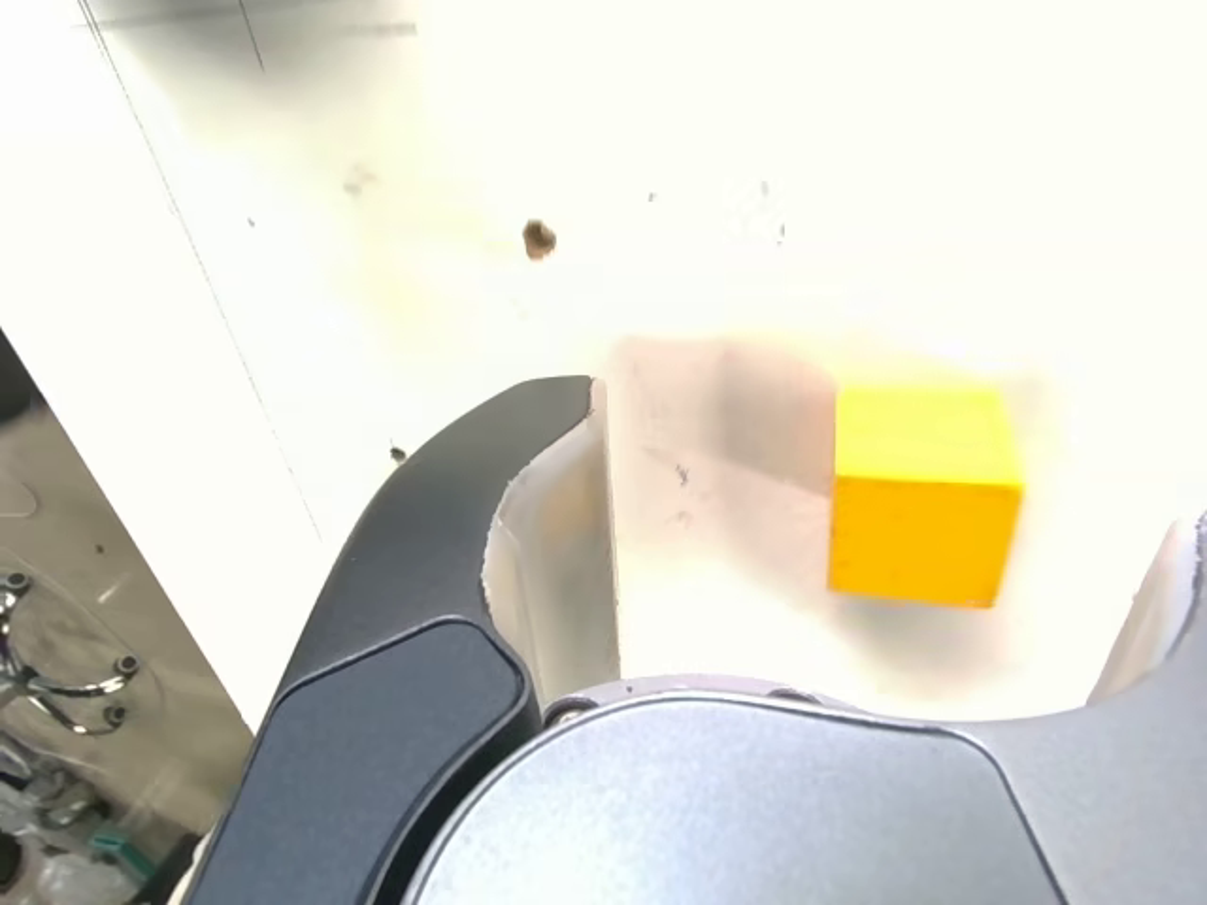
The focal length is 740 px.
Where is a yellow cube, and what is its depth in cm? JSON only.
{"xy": [928, 476], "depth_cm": 16.7}
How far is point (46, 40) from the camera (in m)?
0.204
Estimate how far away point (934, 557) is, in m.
0.177
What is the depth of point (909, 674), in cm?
25.6
